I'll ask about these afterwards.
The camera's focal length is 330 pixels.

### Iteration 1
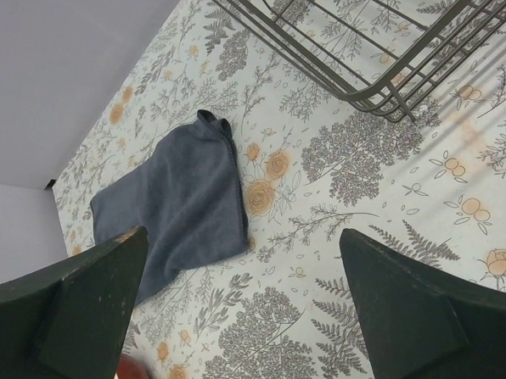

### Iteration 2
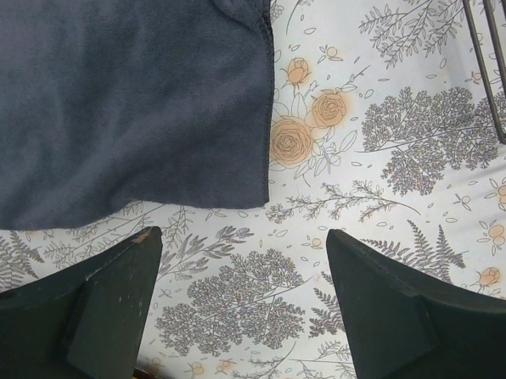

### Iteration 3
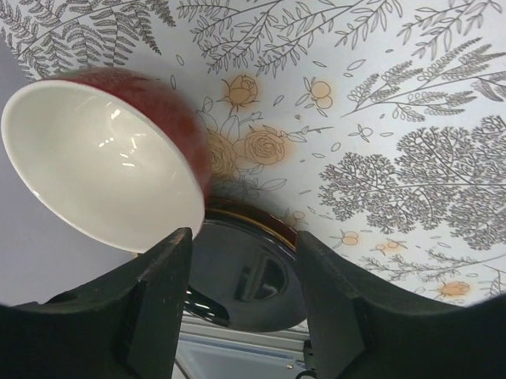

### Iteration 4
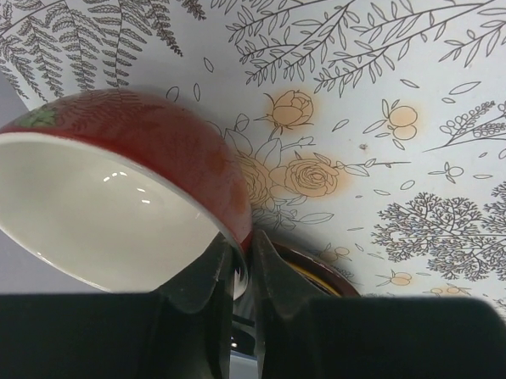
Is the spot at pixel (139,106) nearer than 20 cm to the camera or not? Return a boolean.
true

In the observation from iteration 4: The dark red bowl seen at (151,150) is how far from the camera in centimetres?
about 9.9 cm

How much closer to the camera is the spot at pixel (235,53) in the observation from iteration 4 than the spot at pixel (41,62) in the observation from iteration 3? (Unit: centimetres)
8.2 cm

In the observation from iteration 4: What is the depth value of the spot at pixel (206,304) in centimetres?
about 6.5 cm

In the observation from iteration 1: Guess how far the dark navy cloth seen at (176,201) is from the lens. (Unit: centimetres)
about 43.2 cm

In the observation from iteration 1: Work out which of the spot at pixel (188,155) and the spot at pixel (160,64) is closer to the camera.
the spot at pixel (188,155)

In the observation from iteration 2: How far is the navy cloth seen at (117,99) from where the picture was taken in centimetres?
about 26.2 cm

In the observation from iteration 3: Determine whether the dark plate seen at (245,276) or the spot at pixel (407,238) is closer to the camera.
the spot at pixel (407,238)

